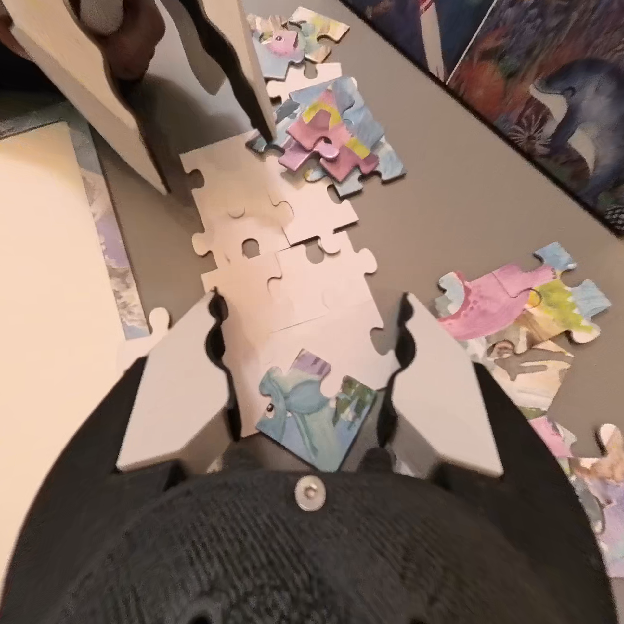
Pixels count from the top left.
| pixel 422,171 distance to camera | 6.8 in |
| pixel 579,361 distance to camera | 5.5 in |
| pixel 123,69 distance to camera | 6.5 in |
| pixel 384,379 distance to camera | 5.5 in |
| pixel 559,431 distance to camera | 5.2 in |
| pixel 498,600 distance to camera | 1.5 in |
